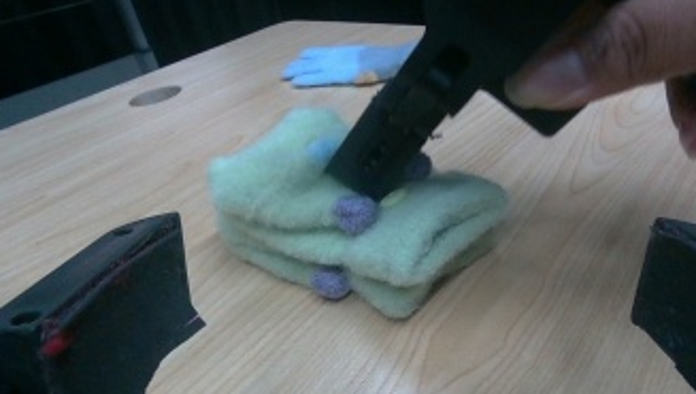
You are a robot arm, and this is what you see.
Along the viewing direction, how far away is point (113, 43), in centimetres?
143.1 cm.
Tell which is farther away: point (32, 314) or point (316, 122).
Point (316, 122), it's more distant.
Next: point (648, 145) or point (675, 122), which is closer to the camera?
Point (675, 122) is nearer.
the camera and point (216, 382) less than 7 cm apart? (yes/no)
no
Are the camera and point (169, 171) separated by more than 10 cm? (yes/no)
yes
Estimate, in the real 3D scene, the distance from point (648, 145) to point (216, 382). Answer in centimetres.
Around 23.9 cm.
